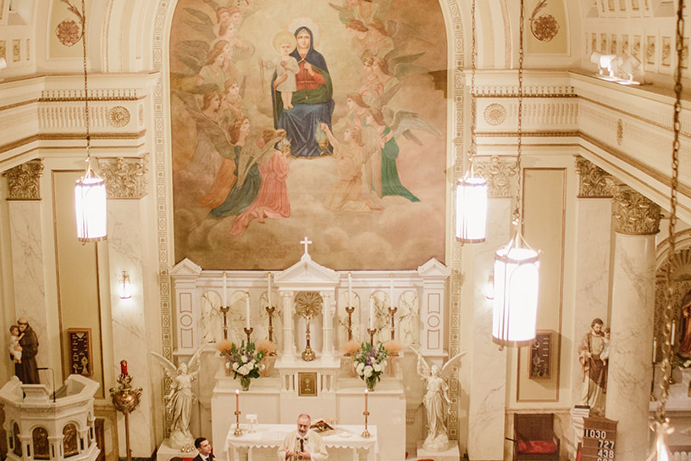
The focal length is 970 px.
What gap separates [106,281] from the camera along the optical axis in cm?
1769

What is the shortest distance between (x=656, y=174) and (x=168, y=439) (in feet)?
35.0

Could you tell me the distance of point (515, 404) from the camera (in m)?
18.0

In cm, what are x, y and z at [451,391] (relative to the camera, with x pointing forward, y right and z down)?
(1864, 202, 308)

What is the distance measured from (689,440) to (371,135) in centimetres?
825

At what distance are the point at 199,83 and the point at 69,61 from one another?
269 cm

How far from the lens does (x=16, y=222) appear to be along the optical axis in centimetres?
1718

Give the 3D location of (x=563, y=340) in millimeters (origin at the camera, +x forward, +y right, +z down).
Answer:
(17665, 3919, 1978)

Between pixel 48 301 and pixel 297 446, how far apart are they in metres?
5.55

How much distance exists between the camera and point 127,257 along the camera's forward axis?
57.8 ft

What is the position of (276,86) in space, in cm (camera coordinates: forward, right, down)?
(1867, -134, -276)

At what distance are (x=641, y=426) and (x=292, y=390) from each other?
655cm

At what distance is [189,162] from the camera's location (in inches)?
743

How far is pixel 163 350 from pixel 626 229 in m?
9.12

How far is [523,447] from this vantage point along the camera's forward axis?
58.8 ft

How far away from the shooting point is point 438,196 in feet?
62.2

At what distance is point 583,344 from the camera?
17.2m

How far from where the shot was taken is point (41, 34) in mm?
16555
